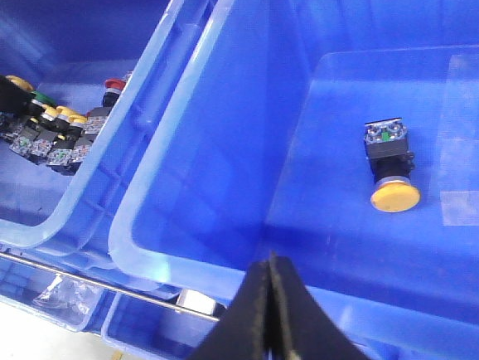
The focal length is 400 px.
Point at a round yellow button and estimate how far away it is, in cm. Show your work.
Position in the image: (394, 197)
Edge pixels: (371, 197), (419, 197)
Span in the image = 419 − 371 = 48 px
Actual span ≈ 3.4 cm
Distance from the camera = focal length × actual span ÷ span in the image = 400 × 3.4 ÷ 48 = 28.3 cm
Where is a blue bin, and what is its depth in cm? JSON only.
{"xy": [253, 170], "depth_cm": 33.9}
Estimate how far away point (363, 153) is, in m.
0.366
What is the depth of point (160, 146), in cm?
24.3
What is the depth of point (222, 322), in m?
0.082
